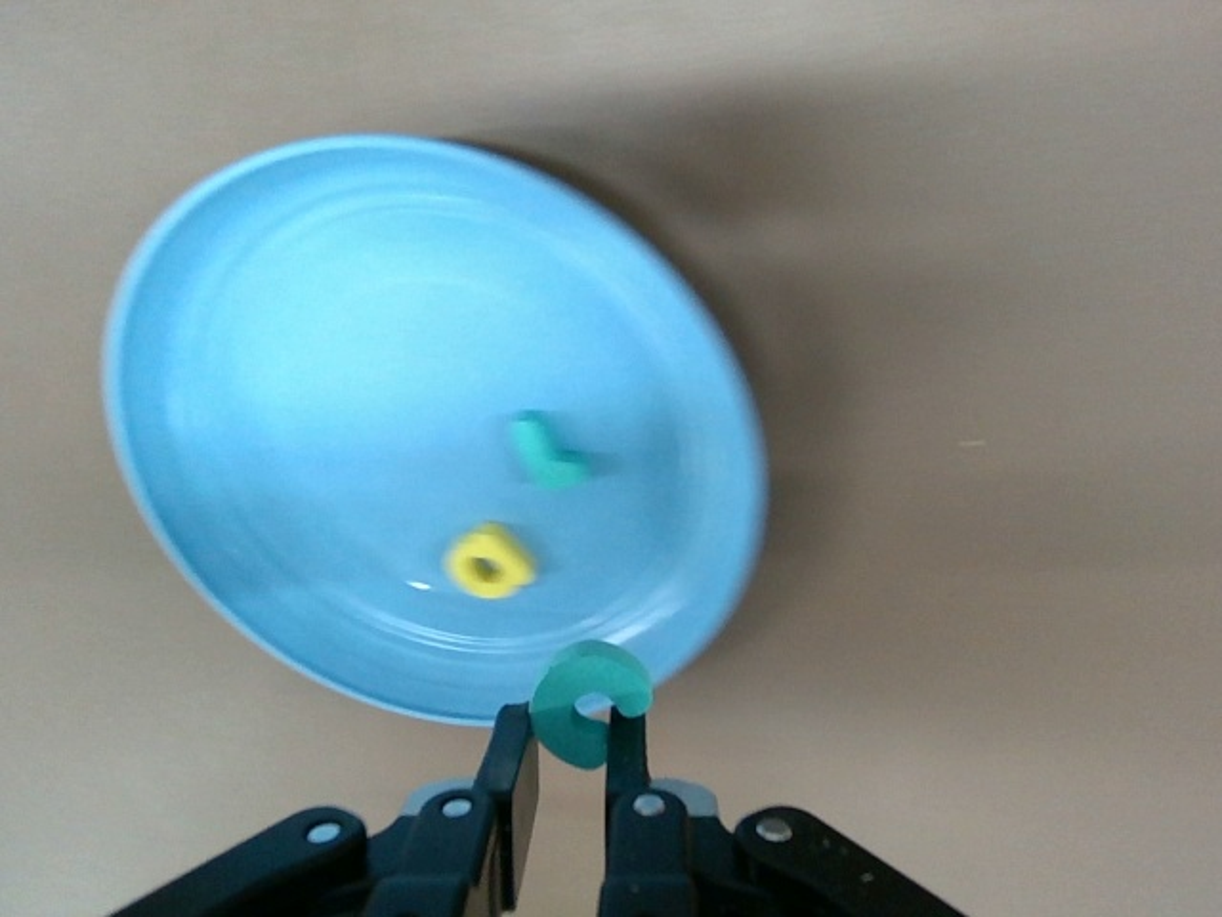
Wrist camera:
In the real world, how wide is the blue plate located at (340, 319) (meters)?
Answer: 0.19 m
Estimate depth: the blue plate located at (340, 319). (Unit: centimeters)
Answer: 22 cm
